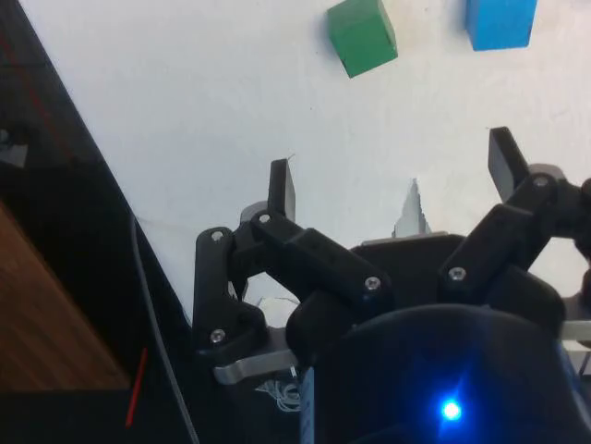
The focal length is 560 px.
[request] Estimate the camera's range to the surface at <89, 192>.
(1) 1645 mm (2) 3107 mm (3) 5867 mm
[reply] 1
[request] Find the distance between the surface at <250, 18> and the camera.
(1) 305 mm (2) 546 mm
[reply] 2
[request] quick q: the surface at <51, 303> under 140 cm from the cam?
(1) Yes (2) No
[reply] 1
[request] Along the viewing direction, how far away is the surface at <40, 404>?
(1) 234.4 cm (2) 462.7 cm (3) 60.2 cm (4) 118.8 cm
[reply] 4
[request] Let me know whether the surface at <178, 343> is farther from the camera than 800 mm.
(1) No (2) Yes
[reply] 2
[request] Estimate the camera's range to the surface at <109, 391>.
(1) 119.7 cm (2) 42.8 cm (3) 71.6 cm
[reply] 1
